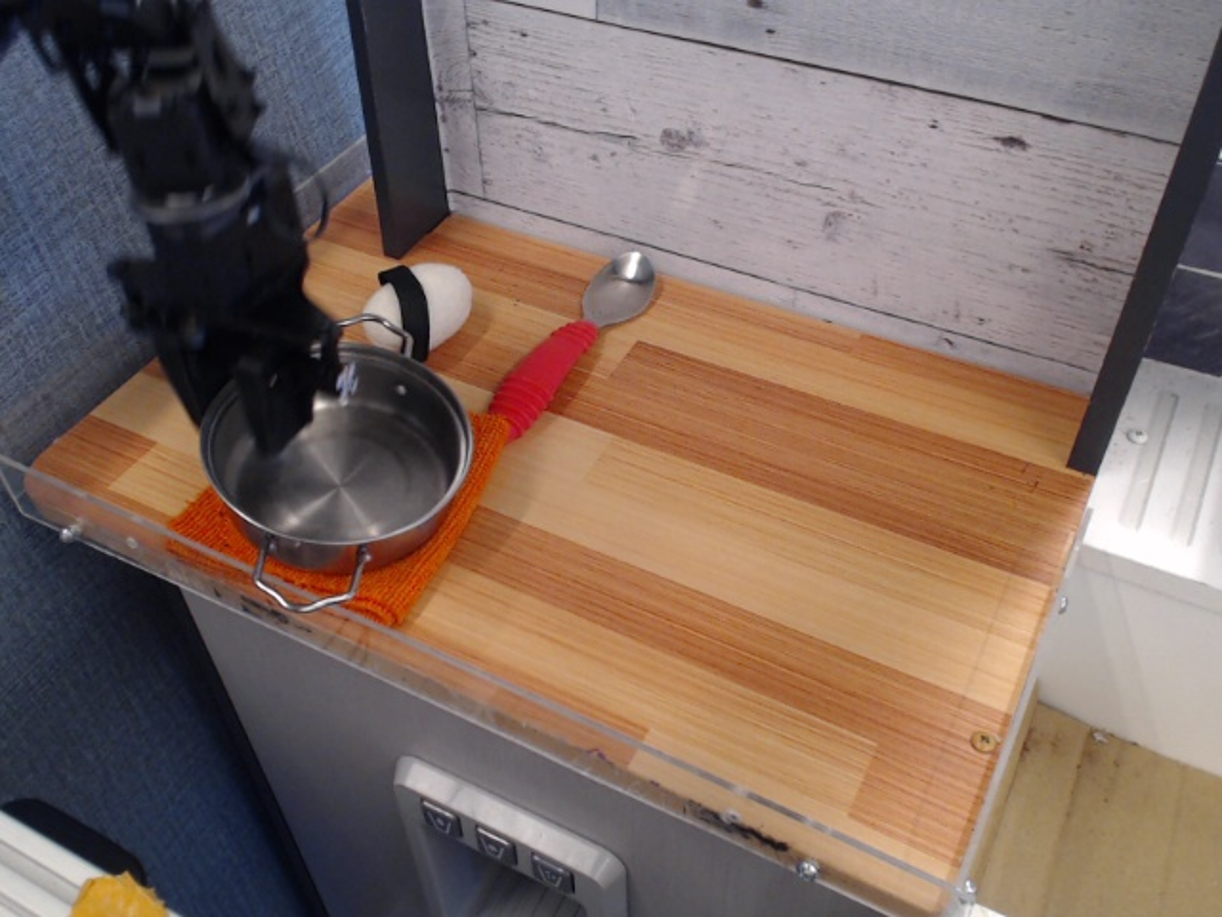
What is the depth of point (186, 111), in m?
0.359
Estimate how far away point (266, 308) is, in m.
0.412
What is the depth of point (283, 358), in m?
0.420
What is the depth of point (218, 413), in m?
0.459
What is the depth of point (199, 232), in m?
0.383
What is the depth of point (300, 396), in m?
0.452
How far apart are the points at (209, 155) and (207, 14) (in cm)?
4.4
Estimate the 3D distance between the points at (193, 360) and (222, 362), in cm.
1.7
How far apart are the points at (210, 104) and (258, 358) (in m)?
0.089
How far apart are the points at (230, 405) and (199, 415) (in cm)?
1.5
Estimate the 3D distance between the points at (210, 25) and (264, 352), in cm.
11.4
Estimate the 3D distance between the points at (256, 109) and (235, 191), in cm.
3.4
